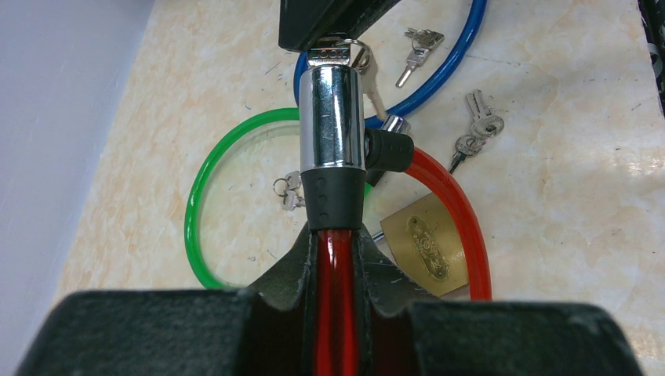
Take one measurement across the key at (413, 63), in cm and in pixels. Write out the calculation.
Actual size ≈ 3.9 cm
Edges: (399, 87), (422, 48)
Size in the image = √((422 − 399)² + (87 − 48)²) = 45 px
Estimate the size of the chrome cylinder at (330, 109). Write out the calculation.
Actual size ≈ 3.7 cm
Edges: (329, 65), (333, 167)
Size in the image = √((333 − 329)² + (167 − 65)²) = 102 px
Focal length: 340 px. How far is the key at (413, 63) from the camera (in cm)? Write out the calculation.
Depth = focal length × actual size / size in the image = 340 × 3.9 / 45 = 29.5 cm
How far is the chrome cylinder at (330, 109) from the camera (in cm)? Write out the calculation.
Depth = focal length × actual size / size in the image = 340 × 3.7 / 102 = 12.3 cm
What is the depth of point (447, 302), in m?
0.03
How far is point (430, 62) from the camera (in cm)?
29.5
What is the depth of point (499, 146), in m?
0.24
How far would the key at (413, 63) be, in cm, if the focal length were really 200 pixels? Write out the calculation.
Depth = focal length × actual size / size in the image = 200 × 3.9 / 45 = 17.3 cm
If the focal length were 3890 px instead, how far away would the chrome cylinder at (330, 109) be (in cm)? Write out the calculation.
Depth = focal length × actual size / size in the image = 3890 × 3.7 / 102 = 141.1 cm
